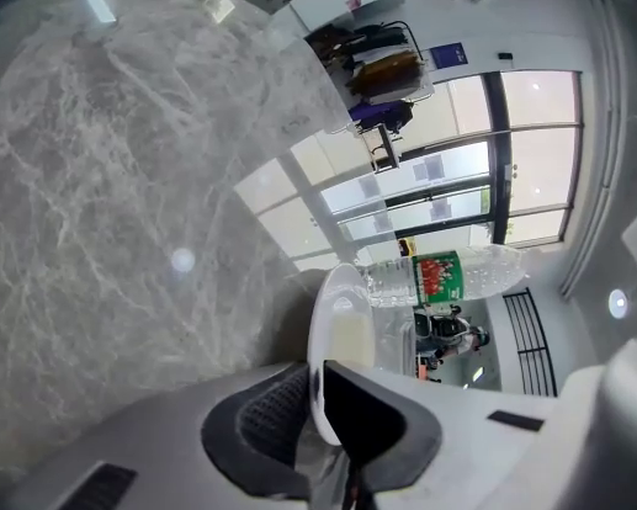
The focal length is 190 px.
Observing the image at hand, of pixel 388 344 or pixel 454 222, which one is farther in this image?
pixel 454 222

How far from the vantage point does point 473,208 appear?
2.946 meters

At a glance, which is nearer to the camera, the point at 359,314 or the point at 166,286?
the point at 166,286

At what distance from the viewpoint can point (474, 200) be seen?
2.840 meters

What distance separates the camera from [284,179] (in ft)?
0.445

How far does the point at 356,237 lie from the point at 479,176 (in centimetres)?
386.3

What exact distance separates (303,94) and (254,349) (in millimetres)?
279

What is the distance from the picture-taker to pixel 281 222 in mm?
125

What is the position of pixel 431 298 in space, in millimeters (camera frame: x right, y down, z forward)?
(131, 49, 192)

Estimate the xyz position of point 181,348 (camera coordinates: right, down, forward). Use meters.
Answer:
(-0.054, 0.036, 0.058)

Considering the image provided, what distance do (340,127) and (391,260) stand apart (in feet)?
0.848

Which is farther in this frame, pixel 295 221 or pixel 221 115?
pixel 295 221

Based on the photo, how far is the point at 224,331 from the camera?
2.98 inches

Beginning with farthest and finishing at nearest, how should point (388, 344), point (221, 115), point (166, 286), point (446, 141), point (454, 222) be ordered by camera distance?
point (454, 222)
point (446, 141)
point (388, 344)
point (221, 115)
point (166, 286)

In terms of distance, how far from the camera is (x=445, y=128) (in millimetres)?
2304

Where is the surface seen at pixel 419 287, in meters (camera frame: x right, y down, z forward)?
(0.116, 0.036, 0.195)

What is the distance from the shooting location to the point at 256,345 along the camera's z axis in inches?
3.49

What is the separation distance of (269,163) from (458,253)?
21.7 centimetres

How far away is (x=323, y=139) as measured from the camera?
219 mm

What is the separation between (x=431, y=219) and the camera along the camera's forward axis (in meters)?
3.399

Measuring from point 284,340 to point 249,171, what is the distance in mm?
106

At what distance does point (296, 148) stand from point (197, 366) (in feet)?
0.580

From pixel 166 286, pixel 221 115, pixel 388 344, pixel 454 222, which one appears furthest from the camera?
pixel 454 222
